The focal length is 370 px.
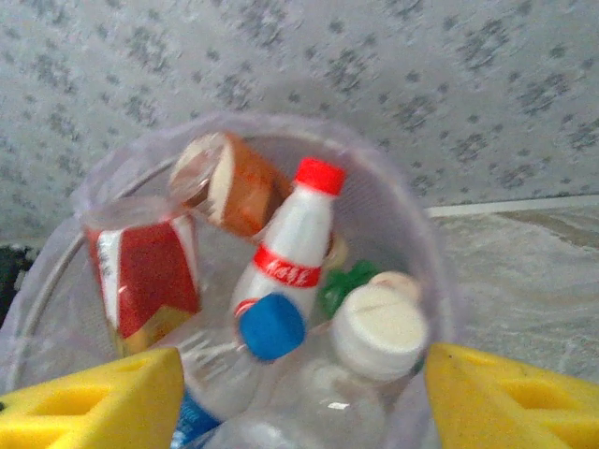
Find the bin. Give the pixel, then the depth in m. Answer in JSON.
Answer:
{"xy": [416, 224], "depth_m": 0.186}

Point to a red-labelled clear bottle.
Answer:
(145,271)

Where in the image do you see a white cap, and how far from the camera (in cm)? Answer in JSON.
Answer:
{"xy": [379, 332], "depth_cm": 15.6}

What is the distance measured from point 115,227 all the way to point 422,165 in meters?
0.35

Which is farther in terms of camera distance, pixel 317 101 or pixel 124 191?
pixel 317 101

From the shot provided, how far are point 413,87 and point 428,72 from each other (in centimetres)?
2.0

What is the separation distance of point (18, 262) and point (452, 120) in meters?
0.70

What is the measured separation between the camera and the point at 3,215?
66.9 cm

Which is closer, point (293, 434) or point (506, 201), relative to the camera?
point (293, 434)

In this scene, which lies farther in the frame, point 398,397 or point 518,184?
point 518,184

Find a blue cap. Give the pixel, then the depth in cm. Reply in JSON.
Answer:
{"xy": [271, 325], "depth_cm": 17.6}

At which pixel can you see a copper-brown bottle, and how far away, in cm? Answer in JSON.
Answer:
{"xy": [239, 187], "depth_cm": 22.8}

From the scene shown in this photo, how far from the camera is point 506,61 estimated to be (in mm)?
314

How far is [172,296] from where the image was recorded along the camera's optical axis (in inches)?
9.59

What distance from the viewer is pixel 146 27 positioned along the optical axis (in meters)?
0.32

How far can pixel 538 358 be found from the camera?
14.85 inches

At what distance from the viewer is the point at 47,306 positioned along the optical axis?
23.4cm

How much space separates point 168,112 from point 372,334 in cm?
35.0

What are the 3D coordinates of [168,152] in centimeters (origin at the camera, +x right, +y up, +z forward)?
(-9.5, 5.2, 26.1)

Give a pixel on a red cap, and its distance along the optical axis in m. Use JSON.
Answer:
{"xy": [320, 176], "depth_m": 0.221}

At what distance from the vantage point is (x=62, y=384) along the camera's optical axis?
0.07 meters

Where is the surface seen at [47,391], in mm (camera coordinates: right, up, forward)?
(-48, -31, 68)

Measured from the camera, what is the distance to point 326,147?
233mm
